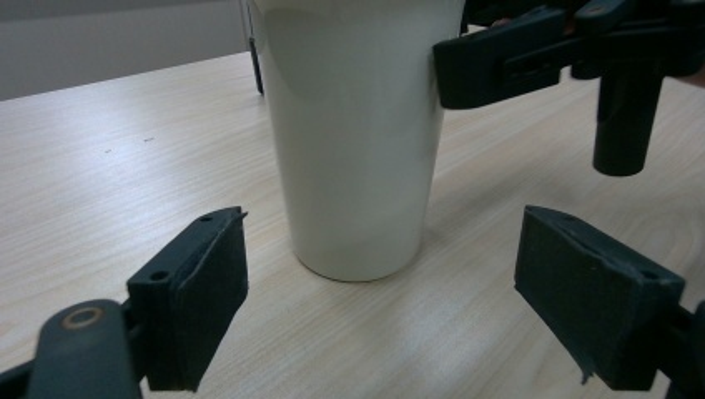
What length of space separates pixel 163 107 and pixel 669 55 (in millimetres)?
401

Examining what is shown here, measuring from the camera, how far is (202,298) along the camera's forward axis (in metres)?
0.075

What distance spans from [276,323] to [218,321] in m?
0.095

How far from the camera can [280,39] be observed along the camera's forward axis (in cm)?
12.9

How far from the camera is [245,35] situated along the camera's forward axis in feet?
5.407

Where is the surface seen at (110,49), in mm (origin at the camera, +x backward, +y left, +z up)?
(-1328, 899, 560)

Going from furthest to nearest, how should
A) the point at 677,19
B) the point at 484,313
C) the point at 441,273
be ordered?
the point at 441,273 → the point at 484,313 → the point at 677,19

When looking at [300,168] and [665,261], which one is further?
[665,261]

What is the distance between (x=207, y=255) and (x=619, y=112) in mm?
199

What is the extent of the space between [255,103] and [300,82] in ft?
0.872

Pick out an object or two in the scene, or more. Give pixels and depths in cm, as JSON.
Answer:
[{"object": "tumbler", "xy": [358, 150], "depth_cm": 14.8}]

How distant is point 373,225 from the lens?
17.1 centimetres

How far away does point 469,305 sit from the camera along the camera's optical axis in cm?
18.0

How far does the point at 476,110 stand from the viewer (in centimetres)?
36.8

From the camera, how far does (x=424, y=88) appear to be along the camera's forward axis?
14.0 cm

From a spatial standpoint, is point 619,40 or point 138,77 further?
point 138,77

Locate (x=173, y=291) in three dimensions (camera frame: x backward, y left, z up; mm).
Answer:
(-65, 32, -17)

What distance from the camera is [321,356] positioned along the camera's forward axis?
0.520 ft
